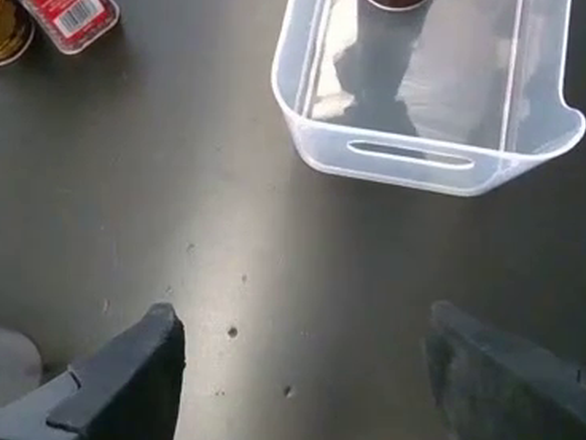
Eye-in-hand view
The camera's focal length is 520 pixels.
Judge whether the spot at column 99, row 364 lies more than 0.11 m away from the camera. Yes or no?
no
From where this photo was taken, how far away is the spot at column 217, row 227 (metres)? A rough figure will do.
Around 0.31 m.
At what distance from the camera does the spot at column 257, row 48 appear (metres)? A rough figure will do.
Around 0.34 m.
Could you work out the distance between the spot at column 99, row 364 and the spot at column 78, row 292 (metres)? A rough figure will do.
They're about 0.25 m apart.
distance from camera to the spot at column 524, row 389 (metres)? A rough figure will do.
0.07 m from the camera.
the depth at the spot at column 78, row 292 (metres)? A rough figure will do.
0.30 m.
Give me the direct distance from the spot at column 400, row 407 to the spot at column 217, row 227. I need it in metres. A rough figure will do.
It's about 0.14 m.
